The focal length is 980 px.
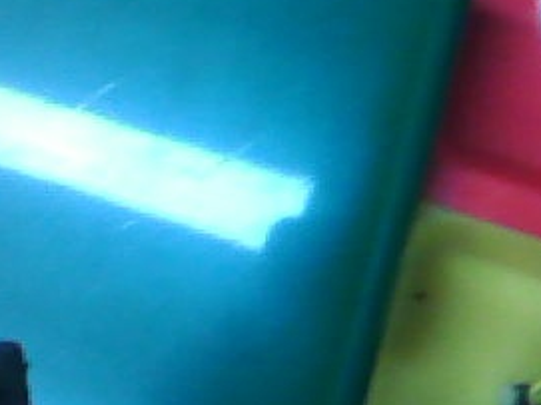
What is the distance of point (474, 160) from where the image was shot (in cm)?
29.7

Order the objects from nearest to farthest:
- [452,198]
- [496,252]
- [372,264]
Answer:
[372,264]
[452,198]
[496,252]

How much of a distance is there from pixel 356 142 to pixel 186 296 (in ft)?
0.187

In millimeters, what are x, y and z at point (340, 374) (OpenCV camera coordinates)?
(17, 42, 245)

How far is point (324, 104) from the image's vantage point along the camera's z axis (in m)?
0.248

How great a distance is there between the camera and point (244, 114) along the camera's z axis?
0.250 meters

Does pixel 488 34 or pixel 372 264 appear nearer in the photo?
pixel 372 264

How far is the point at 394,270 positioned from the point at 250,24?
0.238 ft

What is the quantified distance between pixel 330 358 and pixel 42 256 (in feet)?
0.248

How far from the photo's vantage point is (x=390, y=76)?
0.247 meters

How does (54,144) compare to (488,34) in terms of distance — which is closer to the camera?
(54,144)

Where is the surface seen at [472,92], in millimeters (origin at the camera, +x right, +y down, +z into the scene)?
(65, -36, 314)

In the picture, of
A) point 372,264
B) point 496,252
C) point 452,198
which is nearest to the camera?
point 372,264

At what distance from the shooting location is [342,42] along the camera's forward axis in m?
0.249

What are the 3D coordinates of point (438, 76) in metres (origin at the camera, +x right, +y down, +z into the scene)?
(0.043, -0.032, 0.249)

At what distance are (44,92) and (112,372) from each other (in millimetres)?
72

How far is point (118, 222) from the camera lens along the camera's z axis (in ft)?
0.824

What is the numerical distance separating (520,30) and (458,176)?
0.063 m

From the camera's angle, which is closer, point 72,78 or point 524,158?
point 72,78

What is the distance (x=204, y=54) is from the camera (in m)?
0.251

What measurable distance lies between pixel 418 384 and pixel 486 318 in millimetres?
30

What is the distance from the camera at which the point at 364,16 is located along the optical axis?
24.8cm

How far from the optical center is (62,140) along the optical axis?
0.253 metres
